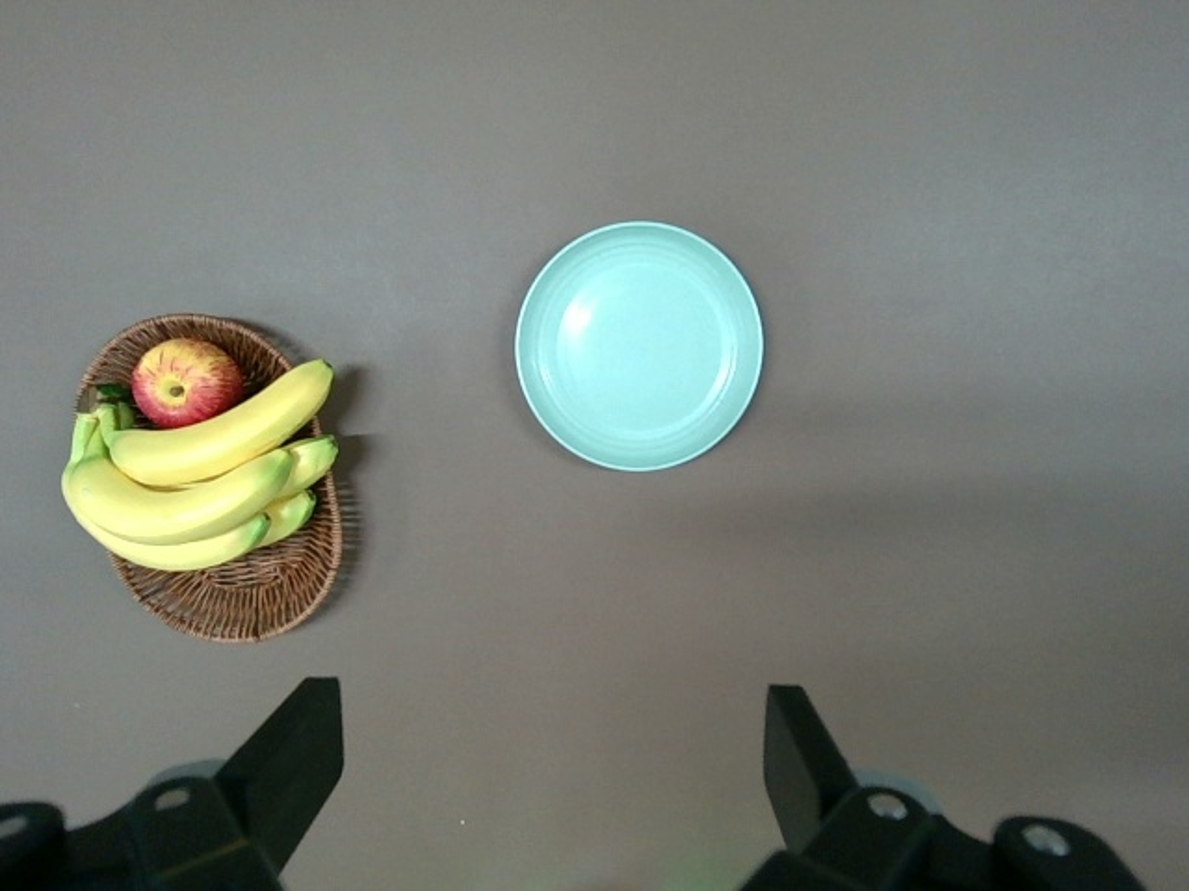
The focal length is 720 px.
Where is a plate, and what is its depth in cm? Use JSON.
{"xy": [638, 329], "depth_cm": 59.4}
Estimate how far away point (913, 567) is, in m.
0.627
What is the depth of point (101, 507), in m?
0.528
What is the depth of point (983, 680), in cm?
64.2
